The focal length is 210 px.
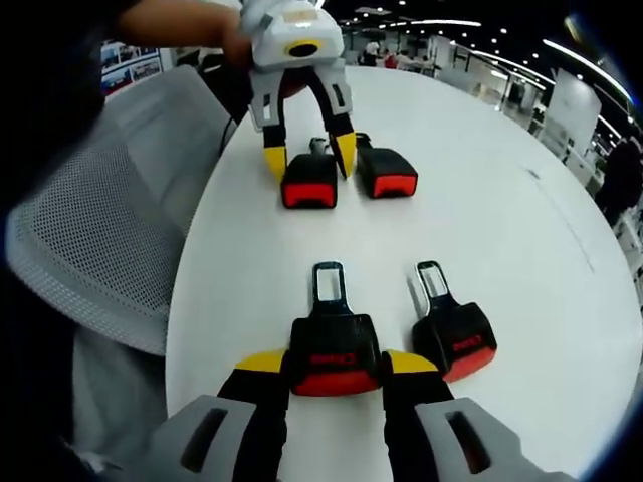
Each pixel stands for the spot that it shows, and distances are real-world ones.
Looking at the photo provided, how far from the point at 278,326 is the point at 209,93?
457mm

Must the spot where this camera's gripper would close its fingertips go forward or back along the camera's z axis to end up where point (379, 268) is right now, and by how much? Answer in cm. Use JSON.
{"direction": "forward", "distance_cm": 3.7}

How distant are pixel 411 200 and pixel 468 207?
75 millimetres

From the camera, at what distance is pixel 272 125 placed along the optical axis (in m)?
0.177

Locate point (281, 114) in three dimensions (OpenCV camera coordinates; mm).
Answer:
(-46, -134, 180)

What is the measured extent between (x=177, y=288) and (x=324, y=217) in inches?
5.98

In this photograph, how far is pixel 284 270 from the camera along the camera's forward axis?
0.164 metres

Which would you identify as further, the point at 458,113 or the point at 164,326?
the point at 458,113

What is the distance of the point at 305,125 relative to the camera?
33.3 centimetres

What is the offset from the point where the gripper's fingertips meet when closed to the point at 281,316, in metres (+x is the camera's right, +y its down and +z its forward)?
(-0.036, -0.014, 0.017)

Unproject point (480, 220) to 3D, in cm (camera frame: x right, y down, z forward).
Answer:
(17.0, -3.2, 19.2)

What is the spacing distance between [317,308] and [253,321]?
48 mm

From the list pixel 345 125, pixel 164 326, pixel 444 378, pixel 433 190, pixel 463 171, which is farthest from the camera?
pixel 463 171

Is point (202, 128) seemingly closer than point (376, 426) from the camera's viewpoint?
No

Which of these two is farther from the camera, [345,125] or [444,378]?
[345,125]

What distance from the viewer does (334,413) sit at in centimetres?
10.3

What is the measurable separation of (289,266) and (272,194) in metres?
0.095

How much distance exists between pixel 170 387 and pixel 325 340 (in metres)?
0.132

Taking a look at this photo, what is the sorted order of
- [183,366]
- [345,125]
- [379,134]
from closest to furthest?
[183,366], [345,125], [379,134]

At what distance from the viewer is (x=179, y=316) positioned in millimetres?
139

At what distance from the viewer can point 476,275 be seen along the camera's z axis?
0.506 ft

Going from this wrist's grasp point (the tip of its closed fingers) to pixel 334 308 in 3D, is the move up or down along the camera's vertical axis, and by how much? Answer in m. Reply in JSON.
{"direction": "up", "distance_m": 0.023}

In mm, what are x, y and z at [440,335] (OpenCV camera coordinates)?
(67, 52, 106)

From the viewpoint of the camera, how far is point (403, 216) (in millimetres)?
195

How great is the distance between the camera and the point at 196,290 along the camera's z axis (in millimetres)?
153

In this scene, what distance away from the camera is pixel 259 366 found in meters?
0.083

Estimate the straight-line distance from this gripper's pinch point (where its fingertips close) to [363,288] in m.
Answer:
0.048
